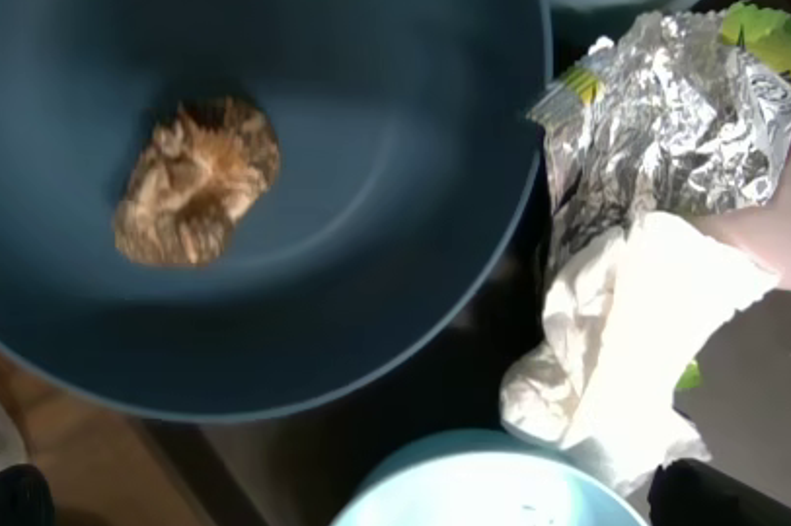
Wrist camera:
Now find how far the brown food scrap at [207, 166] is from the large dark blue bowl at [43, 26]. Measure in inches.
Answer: They're about 3 in apart.
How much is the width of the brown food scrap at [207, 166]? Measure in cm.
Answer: About 4 cm, judging by the image.
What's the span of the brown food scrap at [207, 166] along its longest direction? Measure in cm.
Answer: Roughly 6 cm at its longest.
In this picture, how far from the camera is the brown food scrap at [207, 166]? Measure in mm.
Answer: 206 mm from the camera.
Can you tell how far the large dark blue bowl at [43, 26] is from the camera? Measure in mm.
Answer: 212 mm, roughly.
